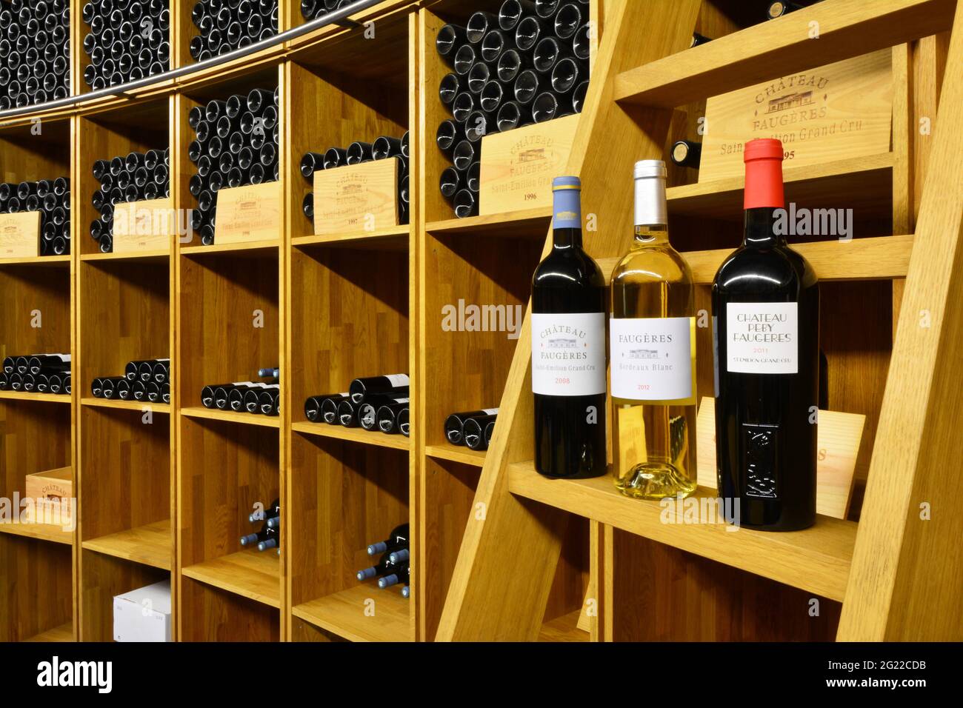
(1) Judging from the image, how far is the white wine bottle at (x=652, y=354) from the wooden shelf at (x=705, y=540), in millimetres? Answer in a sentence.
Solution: They're about 163 millimetres apart.
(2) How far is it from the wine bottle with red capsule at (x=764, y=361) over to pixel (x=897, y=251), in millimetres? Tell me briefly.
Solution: Close to 132 millimetres.
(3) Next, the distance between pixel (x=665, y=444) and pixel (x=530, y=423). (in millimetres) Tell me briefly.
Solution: approx 126 millimetres
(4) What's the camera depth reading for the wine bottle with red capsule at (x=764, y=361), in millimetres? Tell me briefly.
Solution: 828 millimetres or so.
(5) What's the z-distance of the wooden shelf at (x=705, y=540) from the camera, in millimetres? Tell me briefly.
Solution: 822 millimetres or so.
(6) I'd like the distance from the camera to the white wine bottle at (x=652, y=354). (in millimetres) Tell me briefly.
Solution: 873 millimetres or so.
